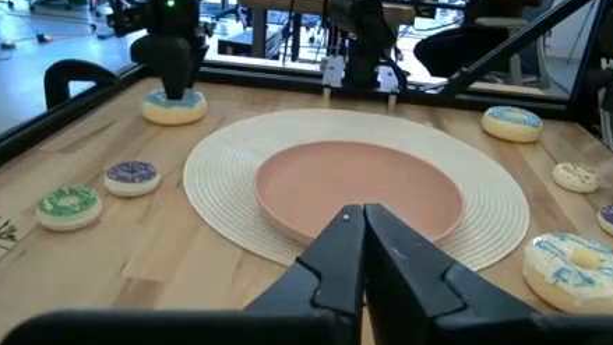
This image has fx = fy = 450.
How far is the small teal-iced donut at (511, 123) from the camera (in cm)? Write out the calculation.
Actual size ≈ 8.1 cm
Edges: (483, 115), (541, 132)
Size in the image = √((541 − 483)² + (132 − 115)²) = 60 px
Distance from the camera = focal length × actual size / size in the image = 450 × 8.1 / 60 = 60.8 cm
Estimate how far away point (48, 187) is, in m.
0.425
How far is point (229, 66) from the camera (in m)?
0.824
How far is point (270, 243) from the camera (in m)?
0.375
